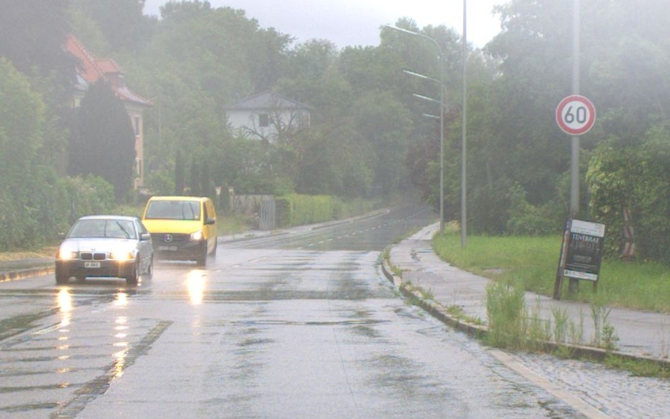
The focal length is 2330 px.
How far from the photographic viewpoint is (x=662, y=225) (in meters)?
46.5

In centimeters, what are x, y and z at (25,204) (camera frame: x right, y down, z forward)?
(-887, -13, 6651)

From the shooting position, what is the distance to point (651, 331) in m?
25.9

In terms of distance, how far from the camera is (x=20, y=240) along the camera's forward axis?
2582 inches

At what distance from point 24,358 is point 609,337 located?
6.28 metres

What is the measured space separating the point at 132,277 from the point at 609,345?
23889 mm

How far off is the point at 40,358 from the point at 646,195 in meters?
29.5

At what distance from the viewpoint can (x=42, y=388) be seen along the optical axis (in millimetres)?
18512

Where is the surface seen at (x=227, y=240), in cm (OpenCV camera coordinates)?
(-293, 85, 6333)

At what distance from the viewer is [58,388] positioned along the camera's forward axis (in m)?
18.6

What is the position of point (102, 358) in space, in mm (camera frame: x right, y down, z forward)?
(-2239, 1421, 22341)

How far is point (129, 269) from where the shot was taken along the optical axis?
4674cm

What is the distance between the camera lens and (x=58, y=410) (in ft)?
54.6

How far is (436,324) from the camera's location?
3516 cm

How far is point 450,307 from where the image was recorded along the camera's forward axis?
112 feet
